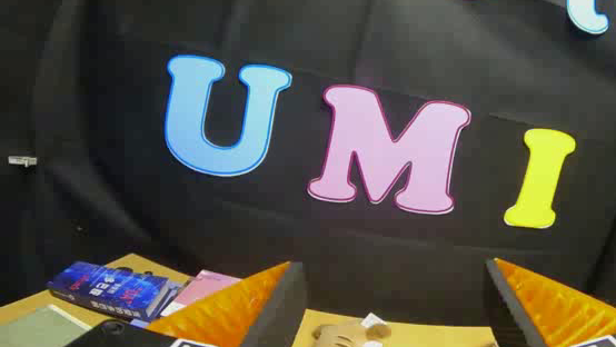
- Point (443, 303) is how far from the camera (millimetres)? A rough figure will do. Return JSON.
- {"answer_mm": 897}
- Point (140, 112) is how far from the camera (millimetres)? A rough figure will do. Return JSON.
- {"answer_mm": 992}
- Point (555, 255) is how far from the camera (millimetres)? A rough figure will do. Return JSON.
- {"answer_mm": 837}
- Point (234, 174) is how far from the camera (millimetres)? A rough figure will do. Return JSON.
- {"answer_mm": 951}
